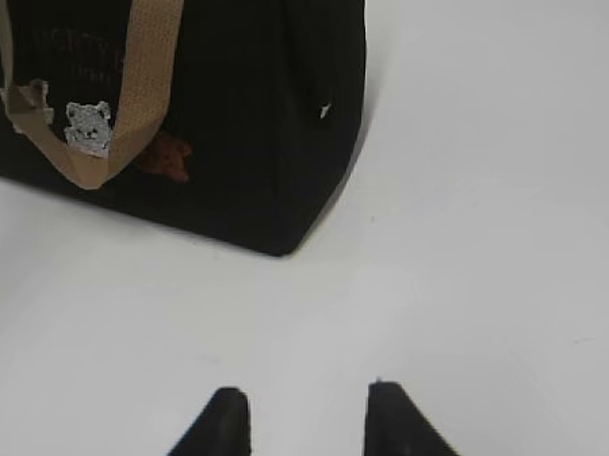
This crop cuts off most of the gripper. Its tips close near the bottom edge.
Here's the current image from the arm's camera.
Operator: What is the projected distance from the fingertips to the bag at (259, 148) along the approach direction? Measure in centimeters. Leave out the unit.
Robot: 27.3
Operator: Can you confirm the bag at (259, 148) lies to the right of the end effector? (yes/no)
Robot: No
